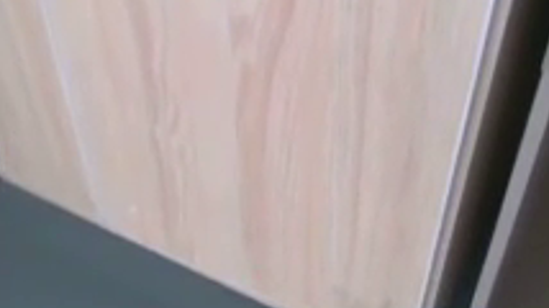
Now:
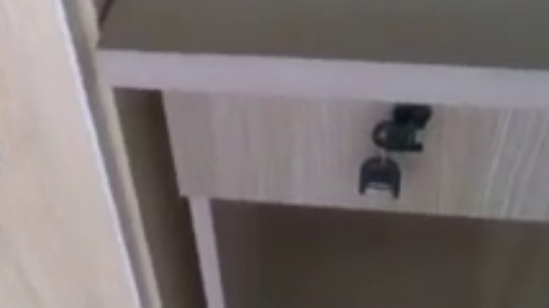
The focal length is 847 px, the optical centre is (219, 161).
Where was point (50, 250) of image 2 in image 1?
[399, 94]
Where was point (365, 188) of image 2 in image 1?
out of view
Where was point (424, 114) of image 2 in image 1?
out of view
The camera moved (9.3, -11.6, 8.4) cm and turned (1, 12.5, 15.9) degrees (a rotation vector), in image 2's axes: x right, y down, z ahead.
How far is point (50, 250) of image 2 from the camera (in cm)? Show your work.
In image 1: (399, 94)
Lens distortion: small
With the camera's turn undone = (399, 94) rotated by (-1, -12.5, -15.9) degrees = (191, 89)
Disparity in y = 89 - 250 = -161 px
Pixels from centre = 89 - 161 = -72 px
Depth = (focal length · move down - pixels from centre · move ahead) / disparity = (847 · (-11.6) - (-72) · 8.4) / (-161) = (-9825.2 - (-604.8)) / (-161) = -9220.4 / (-161) = 57.3 cm
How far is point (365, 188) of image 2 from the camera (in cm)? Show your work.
In image 1: out of view, so can't triangulate
Depth by eye ≈ 48.4 cm
